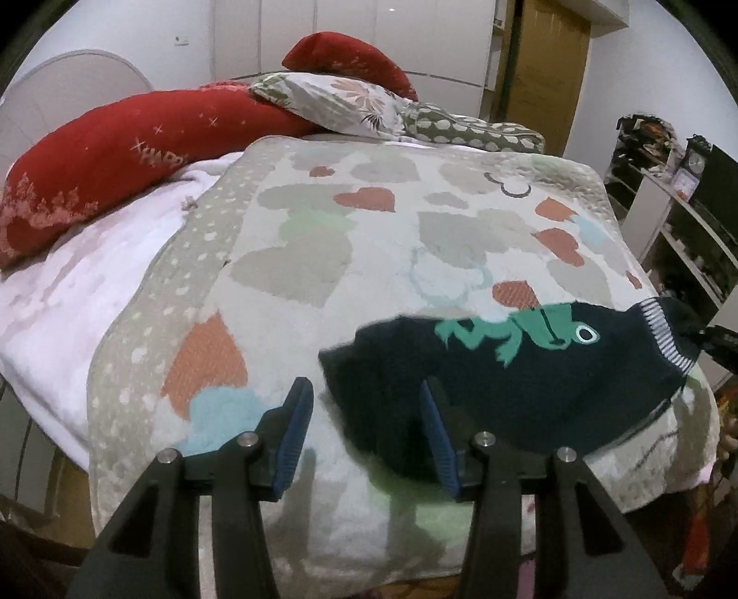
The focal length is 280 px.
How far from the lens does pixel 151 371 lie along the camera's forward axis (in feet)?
0.558

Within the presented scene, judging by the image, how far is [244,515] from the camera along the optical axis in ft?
0.155

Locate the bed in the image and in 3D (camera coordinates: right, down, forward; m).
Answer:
(323, 258), at (-0.045, -0.054, 0.292)

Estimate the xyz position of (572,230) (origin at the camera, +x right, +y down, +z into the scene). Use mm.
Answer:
(355, -139, 383)

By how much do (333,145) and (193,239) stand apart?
419 mm

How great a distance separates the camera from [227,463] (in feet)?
0.205

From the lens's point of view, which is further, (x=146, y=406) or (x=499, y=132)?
(x=499, y=132)

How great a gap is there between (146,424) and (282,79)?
2.486 feet

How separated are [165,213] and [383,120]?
22.56 inches

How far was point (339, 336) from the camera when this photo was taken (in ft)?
0.744

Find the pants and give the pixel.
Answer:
[531, 383]

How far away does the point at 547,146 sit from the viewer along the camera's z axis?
2159 mm

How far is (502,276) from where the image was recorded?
292 mm

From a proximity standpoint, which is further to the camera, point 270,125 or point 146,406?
point 270,125

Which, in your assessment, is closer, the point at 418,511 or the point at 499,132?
the point at 418,511

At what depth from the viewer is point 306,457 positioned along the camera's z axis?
0.160 metres

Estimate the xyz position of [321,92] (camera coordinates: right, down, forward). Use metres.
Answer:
(-0.112, -0.543, 0.547)

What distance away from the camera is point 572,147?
2060 mm

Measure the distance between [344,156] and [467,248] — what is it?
33.7cm
